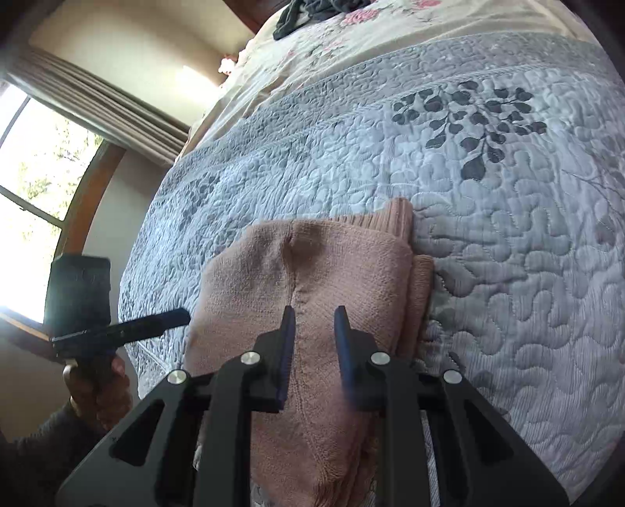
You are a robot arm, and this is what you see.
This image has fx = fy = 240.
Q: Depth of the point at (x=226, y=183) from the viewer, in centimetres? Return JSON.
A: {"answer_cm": 47.8}
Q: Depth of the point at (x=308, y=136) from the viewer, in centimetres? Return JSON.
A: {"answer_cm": 38.2}
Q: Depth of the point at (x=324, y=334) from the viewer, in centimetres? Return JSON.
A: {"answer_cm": 14.9}
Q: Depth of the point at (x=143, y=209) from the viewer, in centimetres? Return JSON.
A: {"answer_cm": 122.6}
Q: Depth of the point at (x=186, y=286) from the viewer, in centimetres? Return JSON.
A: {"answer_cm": 41.0}
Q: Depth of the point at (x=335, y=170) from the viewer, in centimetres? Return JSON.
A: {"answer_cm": 28.8}
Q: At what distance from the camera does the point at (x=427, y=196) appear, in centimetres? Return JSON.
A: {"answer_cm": 18.5}
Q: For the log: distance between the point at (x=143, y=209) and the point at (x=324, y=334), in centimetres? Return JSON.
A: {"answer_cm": 157.0}
